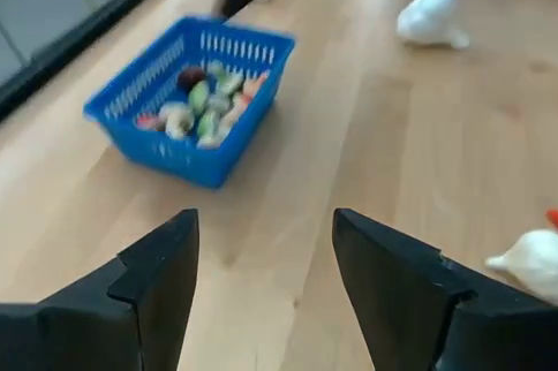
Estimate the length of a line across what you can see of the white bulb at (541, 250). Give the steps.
True size ≈ 3.5 cm
Edge pixels: (523, 283), (552, 232)
Size in pixels = √((552 - 523)² + (283 - 232)²) = 59 px
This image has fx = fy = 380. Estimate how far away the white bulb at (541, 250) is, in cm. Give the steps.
Distance from the camera = focal length × true size / size in pixels = 380 × 3.5 / 59 = 22.5 cm
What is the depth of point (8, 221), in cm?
27.4
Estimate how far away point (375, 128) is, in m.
0.326
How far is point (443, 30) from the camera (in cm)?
38.6
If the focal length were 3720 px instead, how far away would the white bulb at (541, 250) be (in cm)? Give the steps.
Distance from the camera = focal length × true size / size in pixels = 3720 × 3.5 / 59 = 220.7 cm
